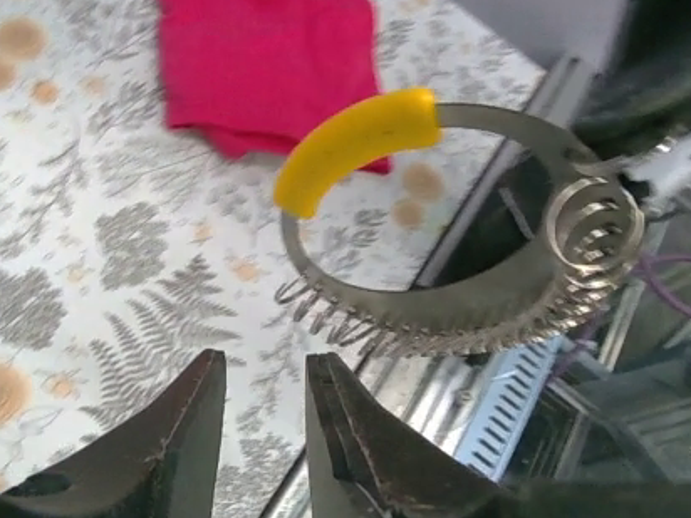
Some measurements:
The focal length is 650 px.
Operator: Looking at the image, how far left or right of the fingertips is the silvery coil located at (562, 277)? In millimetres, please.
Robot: right by 77 millimetres
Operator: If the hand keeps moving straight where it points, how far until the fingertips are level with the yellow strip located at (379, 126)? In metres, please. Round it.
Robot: approx. 0.07 metres
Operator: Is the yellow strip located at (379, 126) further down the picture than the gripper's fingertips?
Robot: no
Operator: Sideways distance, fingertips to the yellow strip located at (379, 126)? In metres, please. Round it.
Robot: right by 0.03 metres
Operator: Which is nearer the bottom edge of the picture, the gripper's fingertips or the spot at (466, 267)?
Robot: the gripper's fingertips
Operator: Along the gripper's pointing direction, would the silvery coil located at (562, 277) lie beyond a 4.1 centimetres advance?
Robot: no
